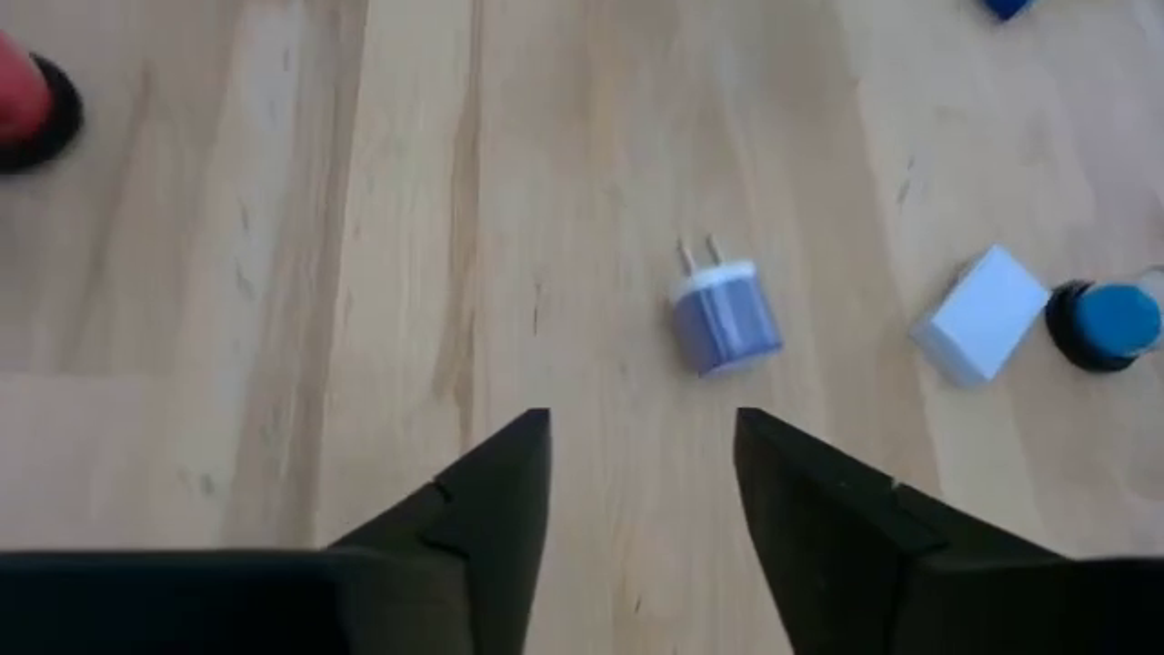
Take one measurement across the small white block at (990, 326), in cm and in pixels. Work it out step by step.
Actual size ≈ 3.5 cm
Edge pixels: (952, 291), (1014, 348)
Apparent size = sqrt((1014 - 952)^2 + (348 - 291)^2) = 84 px
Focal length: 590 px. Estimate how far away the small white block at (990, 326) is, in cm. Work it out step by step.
Depth = focal length * actual size / apparent size = 590 * 3.5 / 84 = 24.6 cm
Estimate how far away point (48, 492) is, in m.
0.168
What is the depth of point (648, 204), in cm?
24.6
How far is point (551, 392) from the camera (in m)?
0.212
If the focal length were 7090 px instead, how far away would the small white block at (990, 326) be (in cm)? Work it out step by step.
Depth = focal length * actual size / apparent size = 7090 * 3.5 / 84 = 295.4 cm
